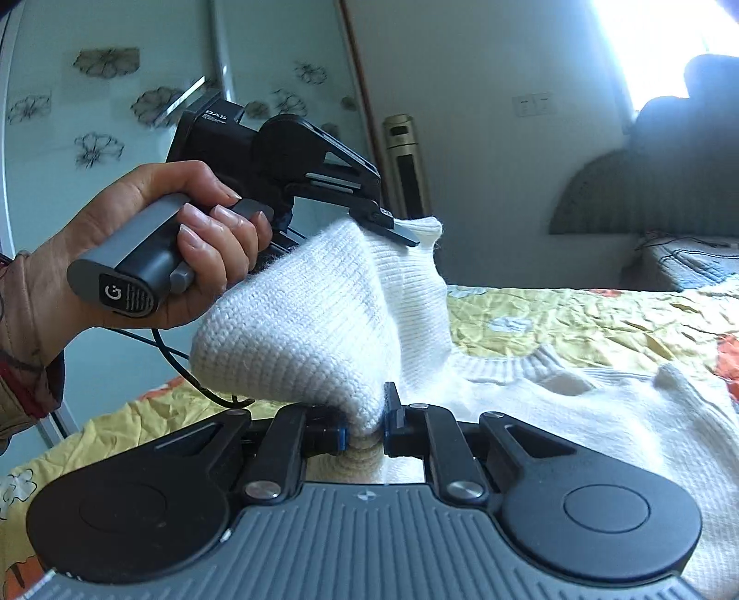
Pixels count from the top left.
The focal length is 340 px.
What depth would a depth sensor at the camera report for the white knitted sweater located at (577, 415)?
Looks like 23 cm.
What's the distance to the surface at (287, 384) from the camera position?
Around 10 cm.
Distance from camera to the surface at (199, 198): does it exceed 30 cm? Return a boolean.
False
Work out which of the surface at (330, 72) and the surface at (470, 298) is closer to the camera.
That would be the surface at (470, 298).
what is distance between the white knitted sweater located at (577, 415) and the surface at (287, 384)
Just about 25 cm.
